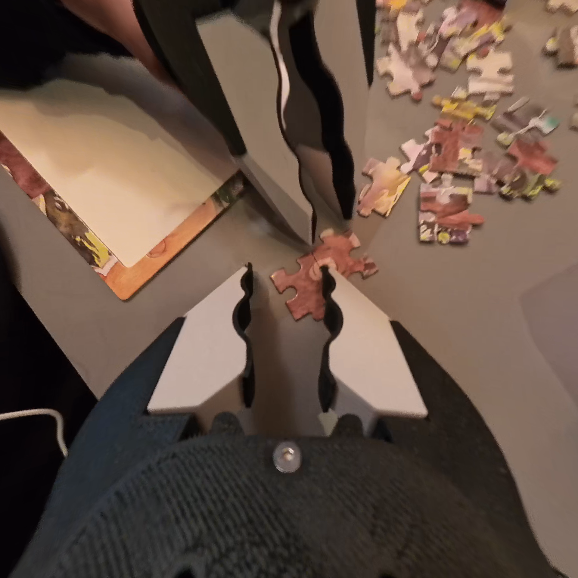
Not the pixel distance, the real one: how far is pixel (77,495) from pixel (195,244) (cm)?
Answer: 13.8
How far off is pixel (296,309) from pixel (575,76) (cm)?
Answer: 26.4
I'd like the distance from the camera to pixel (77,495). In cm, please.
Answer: 4.7
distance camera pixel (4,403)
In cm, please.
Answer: 14.7
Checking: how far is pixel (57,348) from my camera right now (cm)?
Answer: 16.5
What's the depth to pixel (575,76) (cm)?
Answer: 17.6
